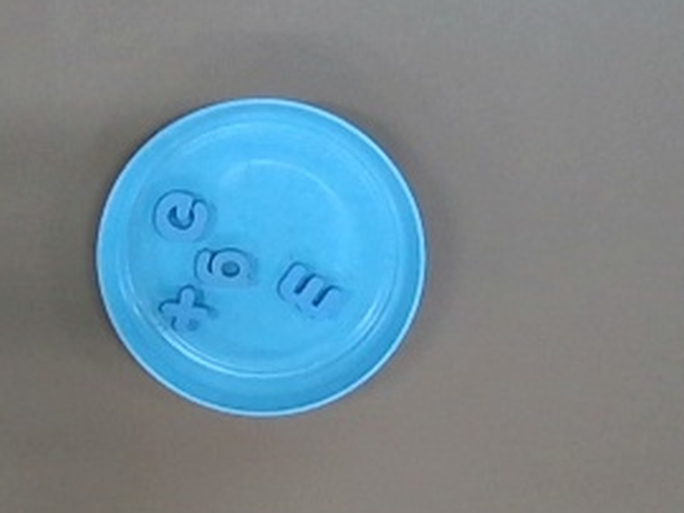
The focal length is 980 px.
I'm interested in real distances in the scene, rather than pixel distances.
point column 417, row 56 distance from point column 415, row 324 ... 16.8 cm
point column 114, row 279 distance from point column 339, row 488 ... 20.7 cm
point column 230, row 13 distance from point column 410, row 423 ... 28.5 cm
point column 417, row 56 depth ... 58.7 cm
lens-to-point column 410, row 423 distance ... 64.6 cm
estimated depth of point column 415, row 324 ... 62.9 cm
